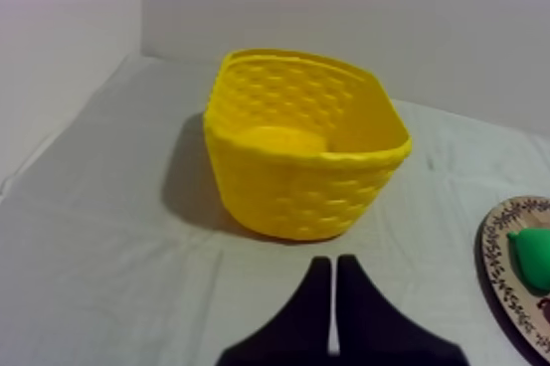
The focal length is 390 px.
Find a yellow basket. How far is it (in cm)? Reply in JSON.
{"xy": [308, 136], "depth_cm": 52.9}
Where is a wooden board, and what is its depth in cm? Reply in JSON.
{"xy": [522, 212], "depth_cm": 48.7}
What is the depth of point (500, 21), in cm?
60.7
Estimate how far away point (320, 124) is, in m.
0.53
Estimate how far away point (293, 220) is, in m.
0.35
